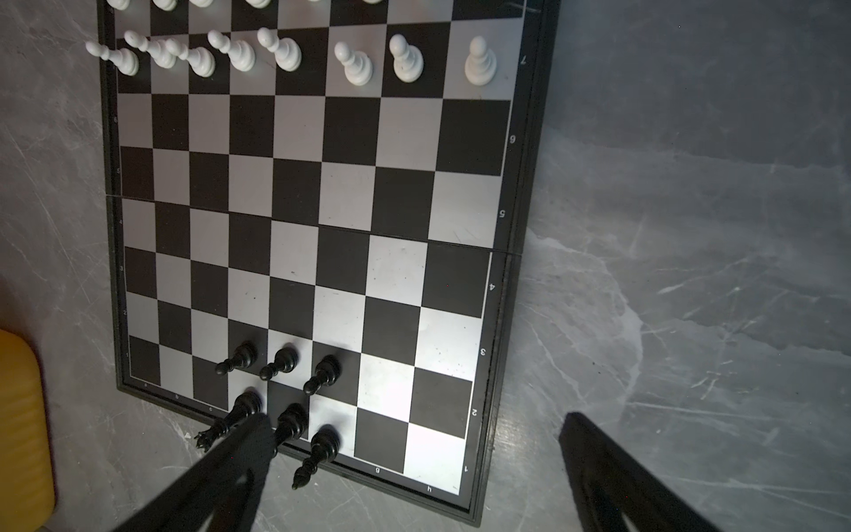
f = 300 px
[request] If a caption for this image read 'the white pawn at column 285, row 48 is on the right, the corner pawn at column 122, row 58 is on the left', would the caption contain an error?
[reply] No.
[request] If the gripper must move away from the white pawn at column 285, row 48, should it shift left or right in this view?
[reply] Right.
